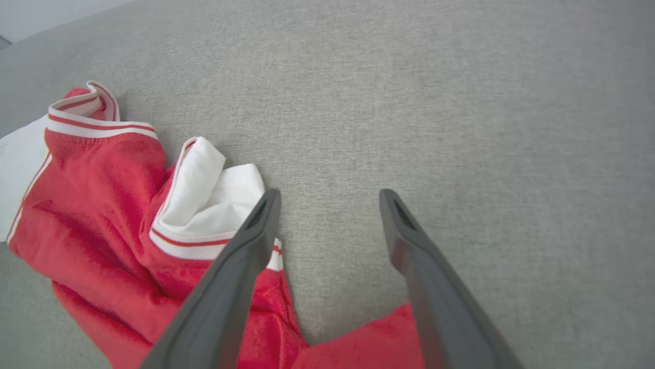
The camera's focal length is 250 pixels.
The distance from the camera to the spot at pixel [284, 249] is 0.170 meters.
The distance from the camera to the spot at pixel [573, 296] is 0.132 meters.
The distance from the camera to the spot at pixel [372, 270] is 0.156 meters.
